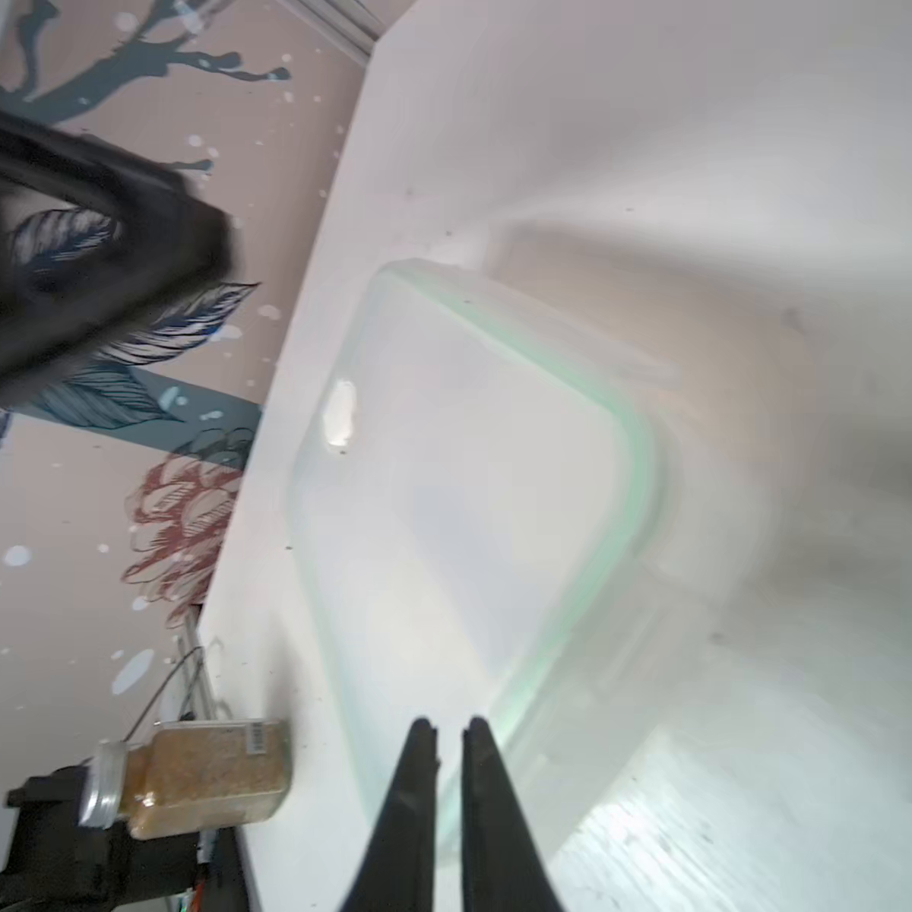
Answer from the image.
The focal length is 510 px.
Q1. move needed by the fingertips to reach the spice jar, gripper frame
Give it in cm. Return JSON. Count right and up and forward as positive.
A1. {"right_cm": -15.1, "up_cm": -23.6, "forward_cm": 14.5}

